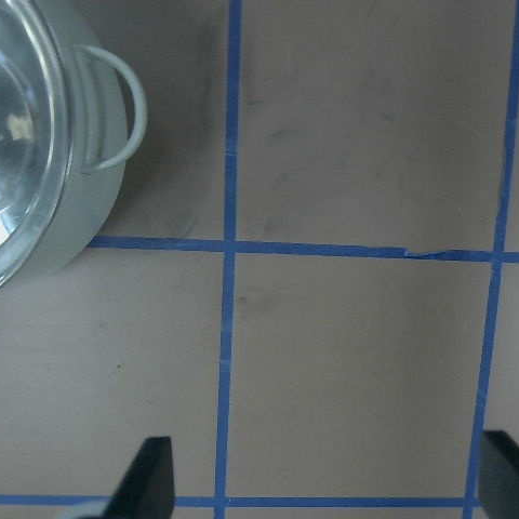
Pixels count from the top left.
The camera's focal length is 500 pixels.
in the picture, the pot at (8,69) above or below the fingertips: above
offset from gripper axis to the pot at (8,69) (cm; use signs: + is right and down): (-20, -17)
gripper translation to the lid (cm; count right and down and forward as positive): (-21, -15, 21)
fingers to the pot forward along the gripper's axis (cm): 20
